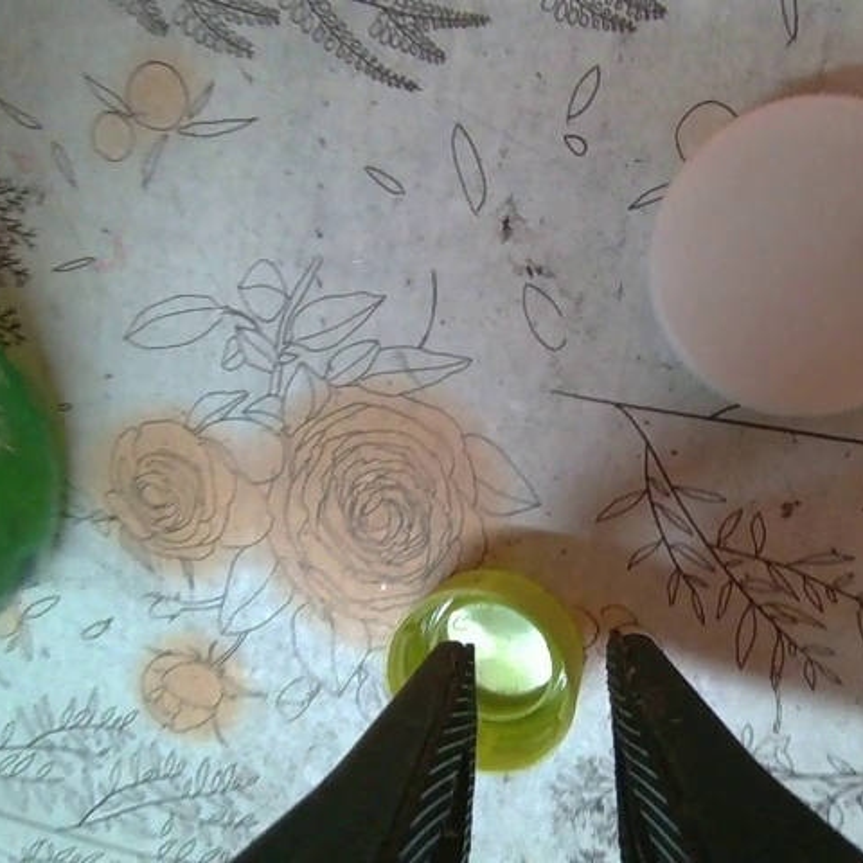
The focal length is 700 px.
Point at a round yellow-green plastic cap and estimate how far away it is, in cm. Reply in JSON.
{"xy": [518, 628], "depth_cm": 11.3}
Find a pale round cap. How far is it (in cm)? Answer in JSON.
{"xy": [815, 250], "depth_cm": 8.6}
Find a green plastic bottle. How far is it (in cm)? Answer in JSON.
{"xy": [4, 439], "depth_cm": 11.7}
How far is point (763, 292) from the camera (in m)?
0.088
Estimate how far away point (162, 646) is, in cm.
13.4
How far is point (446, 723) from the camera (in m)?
0.073
